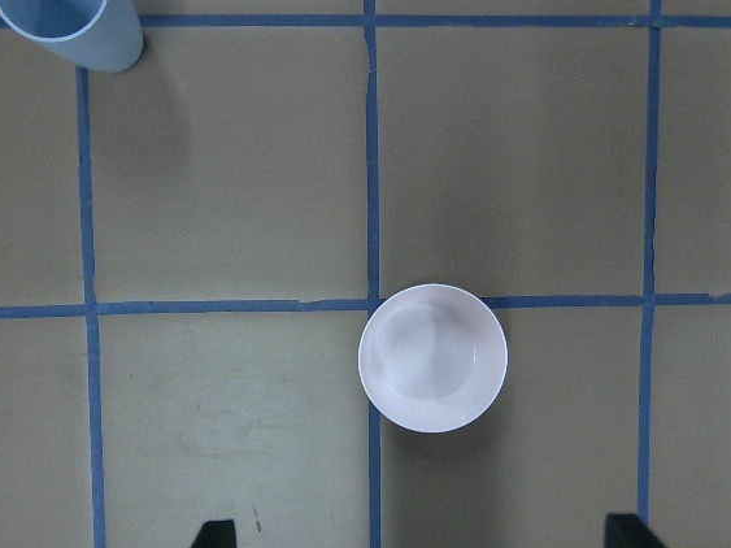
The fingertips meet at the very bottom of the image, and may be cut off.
Robot, how far forward along the approach axis is the cup at (94, 33) from your fingertips?
=> 0.271 metres.
What is the up/down distance the TCP must travel in the tool frame to align with the cup at (94, 33)?
=> Up: 0.218 metres.
What lateral offset do the fingertips have to make up to be aligned with the cup at (94, 33)?
=> Left: 0.201 metres.
